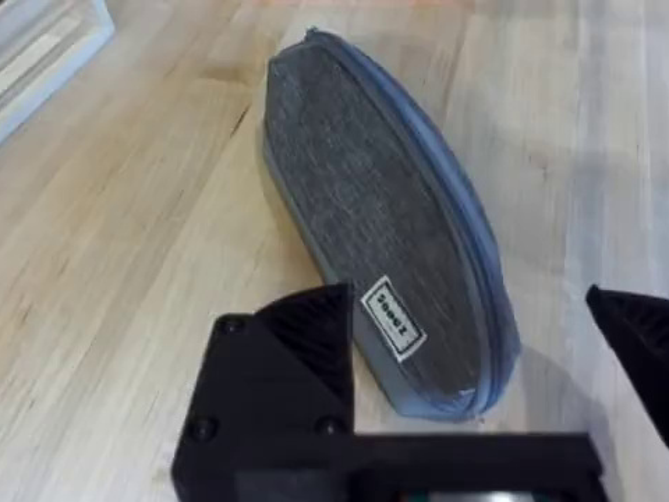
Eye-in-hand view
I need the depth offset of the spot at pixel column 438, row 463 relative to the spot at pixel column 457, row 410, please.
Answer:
-0.135 meters
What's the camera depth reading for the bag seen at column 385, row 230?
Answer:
0.235 meters
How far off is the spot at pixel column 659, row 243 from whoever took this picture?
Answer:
0.306 meters
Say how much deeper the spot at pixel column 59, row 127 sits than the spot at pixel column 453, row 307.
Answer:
0.138 meters
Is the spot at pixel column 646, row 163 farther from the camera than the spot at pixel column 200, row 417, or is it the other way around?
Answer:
the spot at pixel column 646, row 163
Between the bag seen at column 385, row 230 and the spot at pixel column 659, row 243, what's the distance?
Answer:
0.192 meters
